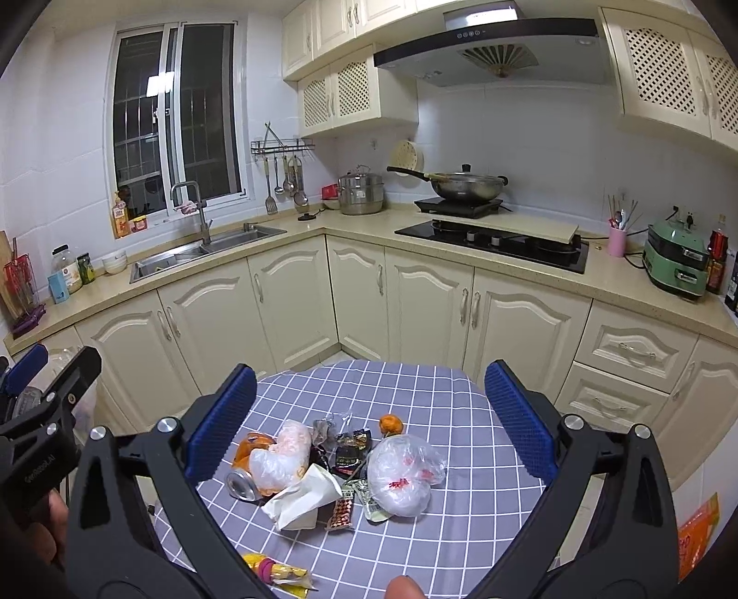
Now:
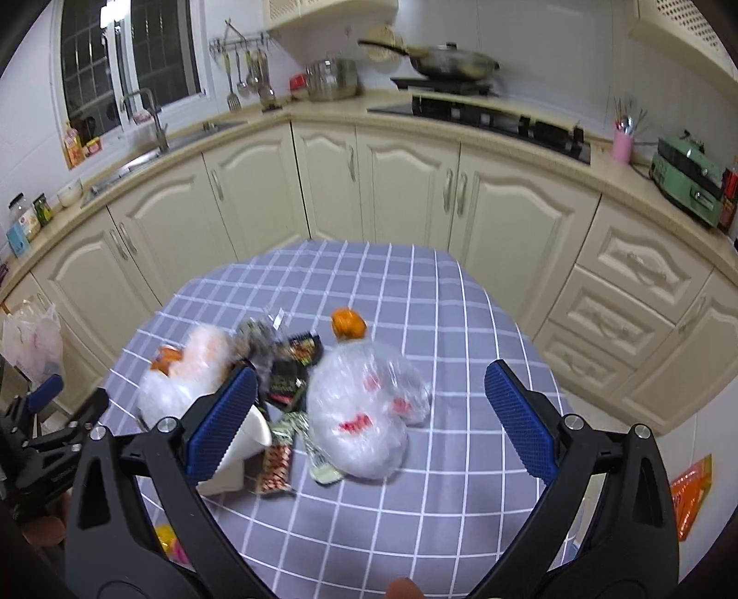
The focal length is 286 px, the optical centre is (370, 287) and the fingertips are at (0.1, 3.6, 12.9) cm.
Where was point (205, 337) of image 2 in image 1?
[295, 430]
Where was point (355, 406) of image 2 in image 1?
[398, 473]
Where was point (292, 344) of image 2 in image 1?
[352, 437]
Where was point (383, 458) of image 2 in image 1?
[416, 503]
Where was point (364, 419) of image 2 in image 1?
[404, 481]
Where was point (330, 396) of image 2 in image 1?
[383, 467]
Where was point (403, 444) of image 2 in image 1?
[428, 497]
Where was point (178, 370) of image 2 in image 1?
[276, 449]
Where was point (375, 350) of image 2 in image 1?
[411, 440]
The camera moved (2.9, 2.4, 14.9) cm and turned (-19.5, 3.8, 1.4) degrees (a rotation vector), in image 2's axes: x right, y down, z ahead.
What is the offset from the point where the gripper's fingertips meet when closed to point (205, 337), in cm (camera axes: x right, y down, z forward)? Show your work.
In image 1: (295, 430)
Lens distortion: too large to triangulate
Depth by eye ≈ 22.6 cm
Right of the camera ≈ -15.0 cm
Down from the camera ≈ 4.6 cm
Offset = (right, down, depth) - fingertips = (-15.0, 4.6, 22.6) - (0.1, 3.6, 12.9) = (-15.1, 1.0, 9.7) cm
Would the fingertips close on that exact spot? no
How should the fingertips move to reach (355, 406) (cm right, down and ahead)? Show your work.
In image 1: (398, 473)
Lens distortion: too large to triangulate
Depth by eye ≈ 20.2 cm
Right of the camera ≈ -1.1 cm
Down from the camera ≈ 9.0 cm
Offset = (right, down, depth) - fingertips = (-1.1, 9.0, 20.2) - (0.1, 3.6, 12.9) = (-1.2, 5.4, 7.3) cm
Would the fingertips close on that exact spot? no
